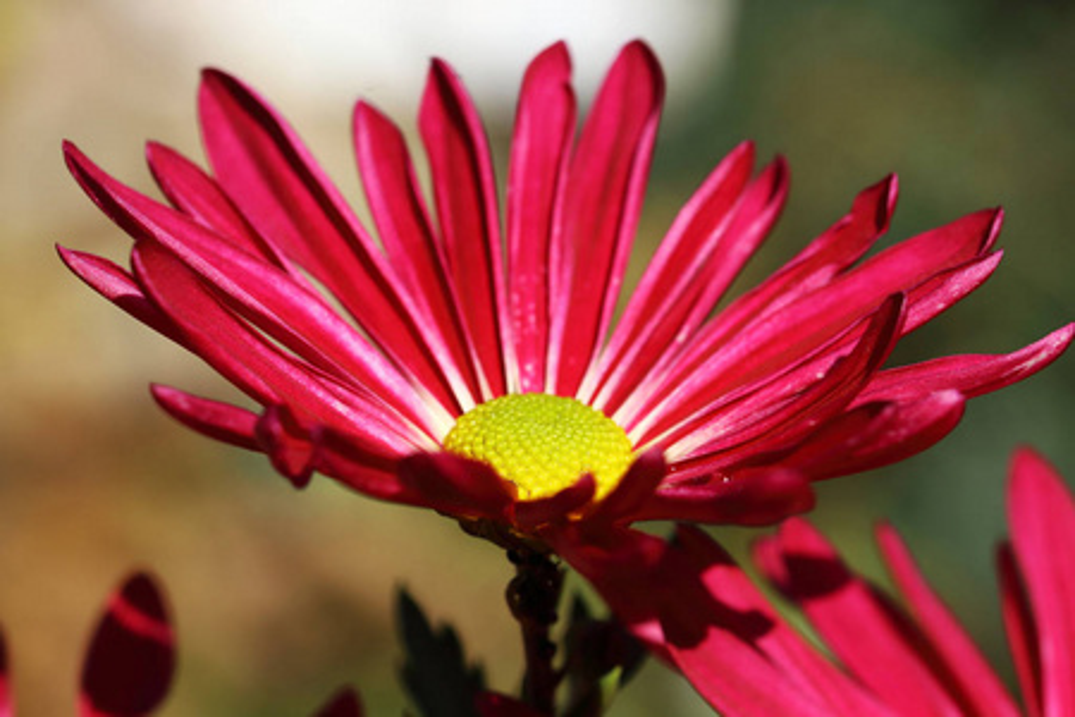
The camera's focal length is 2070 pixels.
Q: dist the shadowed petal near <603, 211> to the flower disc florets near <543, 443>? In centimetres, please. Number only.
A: 2.0
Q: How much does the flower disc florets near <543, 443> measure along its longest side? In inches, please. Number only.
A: 0.5
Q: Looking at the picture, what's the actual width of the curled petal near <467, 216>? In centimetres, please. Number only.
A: 0.4
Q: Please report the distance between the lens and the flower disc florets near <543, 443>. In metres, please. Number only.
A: 0.138
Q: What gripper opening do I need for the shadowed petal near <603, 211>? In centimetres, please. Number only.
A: 0.5
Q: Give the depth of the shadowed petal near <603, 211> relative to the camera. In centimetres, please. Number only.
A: 14.9
